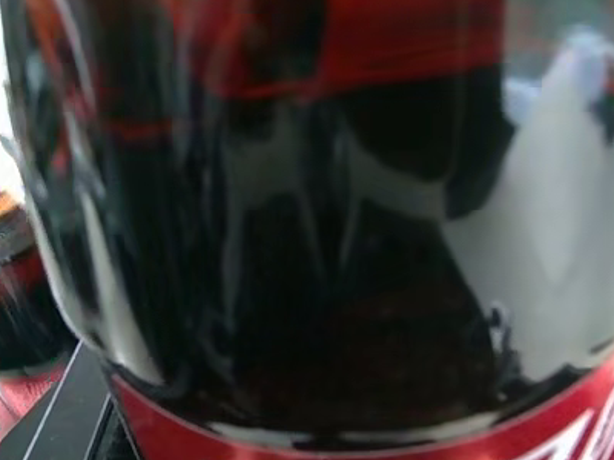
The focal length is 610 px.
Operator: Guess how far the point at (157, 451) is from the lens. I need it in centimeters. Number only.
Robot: 5.7
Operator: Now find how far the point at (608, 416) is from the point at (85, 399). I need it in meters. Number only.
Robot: 0.054
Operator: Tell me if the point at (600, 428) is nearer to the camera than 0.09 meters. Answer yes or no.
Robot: yes
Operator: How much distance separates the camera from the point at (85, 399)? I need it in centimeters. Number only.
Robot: 6.5
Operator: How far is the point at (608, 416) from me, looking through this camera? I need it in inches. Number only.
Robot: 2.3
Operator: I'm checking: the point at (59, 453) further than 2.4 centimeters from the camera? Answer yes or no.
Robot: yes
